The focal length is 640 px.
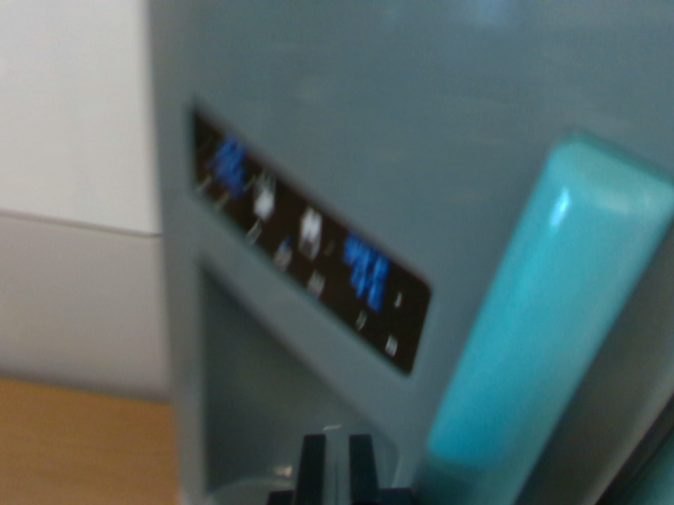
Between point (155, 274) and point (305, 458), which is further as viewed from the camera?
point (155, 274)

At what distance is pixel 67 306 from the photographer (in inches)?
24.56

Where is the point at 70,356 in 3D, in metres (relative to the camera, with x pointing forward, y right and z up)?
(0.666, -0.279, -0.099)

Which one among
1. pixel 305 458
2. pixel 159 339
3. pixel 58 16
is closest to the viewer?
pixel 305 458

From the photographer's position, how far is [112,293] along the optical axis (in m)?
0.609

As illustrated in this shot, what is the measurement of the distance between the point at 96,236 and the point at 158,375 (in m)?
0.178

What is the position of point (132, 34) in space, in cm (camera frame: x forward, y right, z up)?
(45.5, -14.7, 15.8)

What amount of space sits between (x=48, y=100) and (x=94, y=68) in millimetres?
48

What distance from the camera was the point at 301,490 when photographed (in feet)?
0.393

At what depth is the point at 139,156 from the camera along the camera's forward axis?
1.699ft

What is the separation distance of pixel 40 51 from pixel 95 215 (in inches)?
5.67

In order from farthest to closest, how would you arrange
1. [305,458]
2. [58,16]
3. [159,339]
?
[159,339] → [58,16] → [305,458]

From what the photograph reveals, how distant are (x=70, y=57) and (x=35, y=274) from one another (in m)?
0.223

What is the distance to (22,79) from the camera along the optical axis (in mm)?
480

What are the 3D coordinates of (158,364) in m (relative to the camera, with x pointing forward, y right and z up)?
(0.663, -0.188, -0.108)

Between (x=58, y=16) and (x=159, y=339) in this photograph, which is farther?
(x=159, y=339)

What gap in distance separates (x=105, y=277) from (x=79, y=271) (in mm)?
24

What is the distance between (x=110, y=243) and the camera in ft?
1.880

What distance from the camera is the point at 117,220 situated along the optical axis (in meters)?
0.559

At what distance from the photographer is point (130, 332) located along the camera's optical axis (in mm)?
640

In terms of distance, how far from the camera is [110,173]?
1.743 ft

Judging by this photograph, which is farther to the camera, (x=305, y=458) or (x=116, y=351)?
(x=116, y=351)

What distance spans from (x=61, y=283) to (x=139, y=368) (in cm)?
12.3
